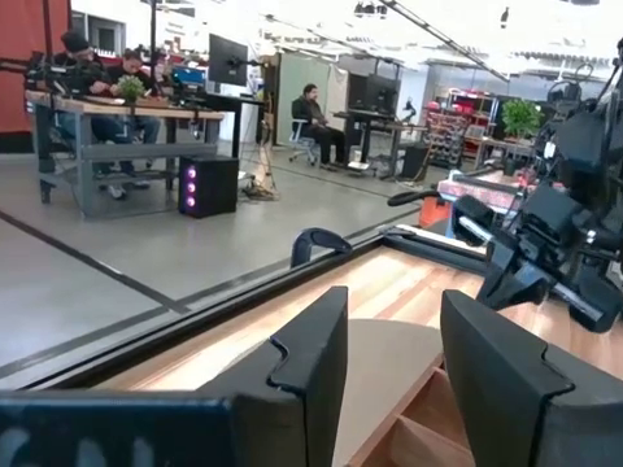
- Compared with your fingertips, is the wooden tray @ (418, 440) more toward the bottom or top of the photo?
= bottom
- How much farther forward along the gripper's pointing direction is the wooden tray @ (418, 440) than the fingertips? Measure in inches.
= 5.2
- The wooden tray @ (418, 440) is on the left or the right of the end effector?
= right
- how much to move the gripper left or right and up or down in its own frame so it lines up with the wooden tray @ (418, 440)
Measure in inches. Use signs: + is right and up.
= (1.1, -7.1)
